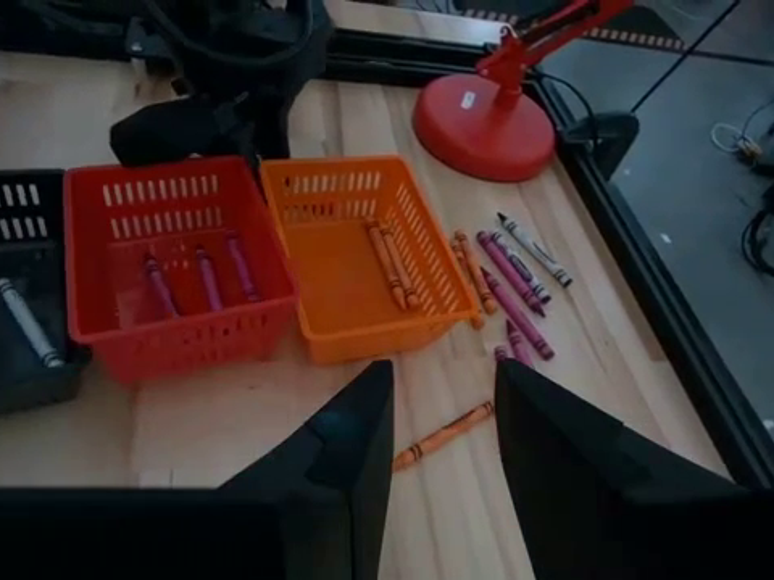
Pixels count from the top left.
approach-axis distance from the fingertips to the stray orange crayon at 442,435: 182 millimetres
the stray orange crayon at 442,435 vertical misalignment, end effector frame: 145 millimetres down
